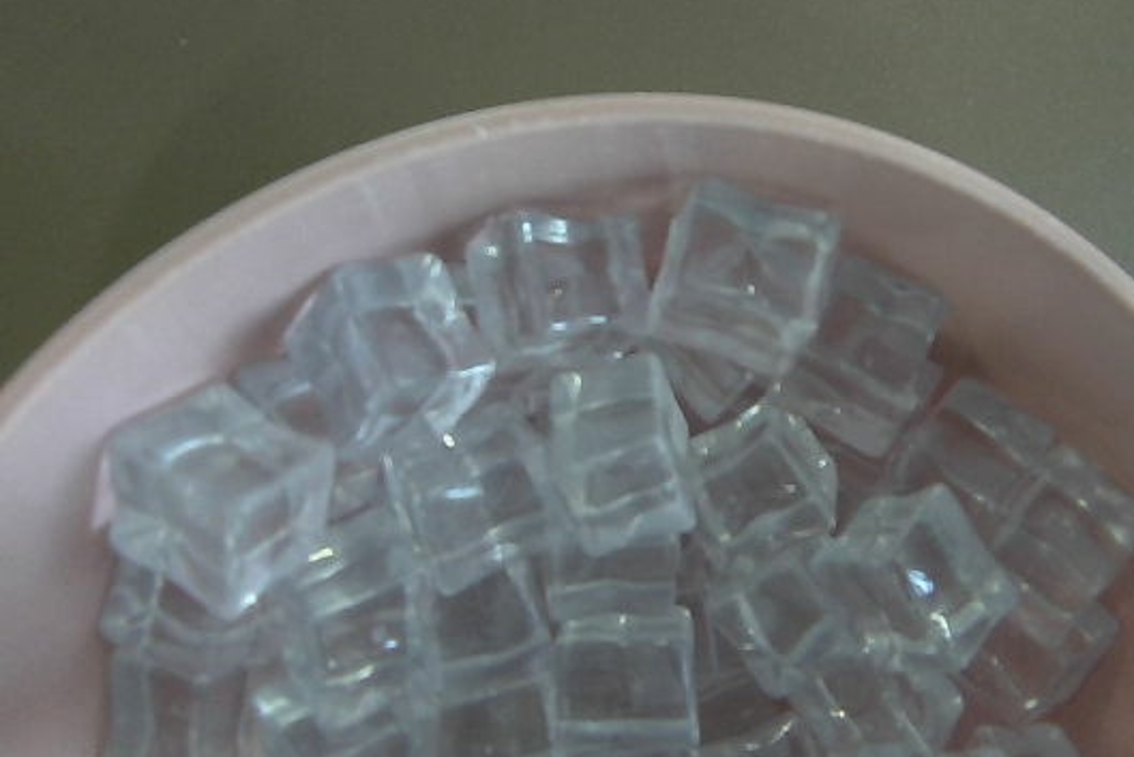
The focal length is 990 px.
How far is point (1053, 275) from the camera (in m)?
0.141
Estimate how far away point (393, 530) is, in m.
0.156
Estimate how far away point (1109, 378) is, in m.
0.153
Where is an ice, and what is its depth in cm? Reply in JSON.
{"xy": [221, 492], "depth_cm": 14.1}
